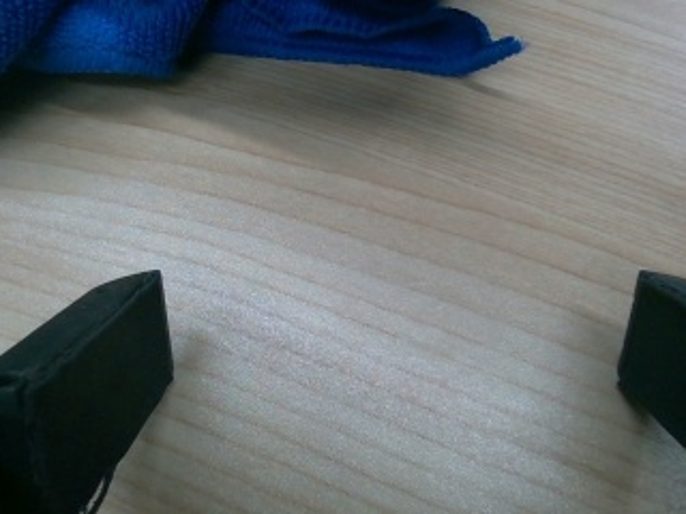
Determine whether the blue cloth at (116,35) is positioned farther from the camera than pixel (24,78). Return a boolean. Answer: False
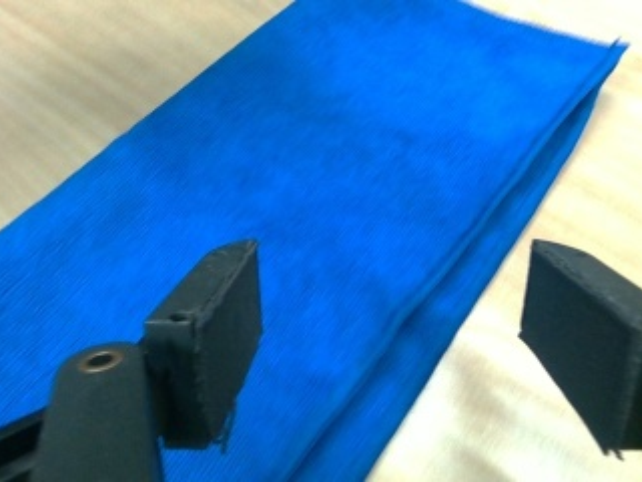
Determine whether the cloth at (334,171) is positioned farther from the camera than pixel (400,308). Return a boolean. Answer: True
